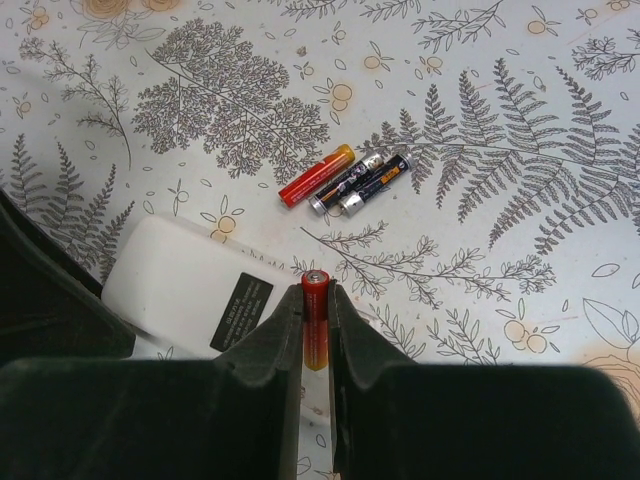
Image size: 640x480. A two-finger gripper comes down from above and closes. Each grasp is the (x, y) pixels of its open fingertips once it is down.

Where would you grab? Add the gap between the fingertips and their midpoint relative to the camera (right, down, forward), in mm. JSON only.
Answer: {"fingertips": [[314, 146], [382, 221]], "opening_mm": 54, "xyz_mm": [14, -31, 201]}

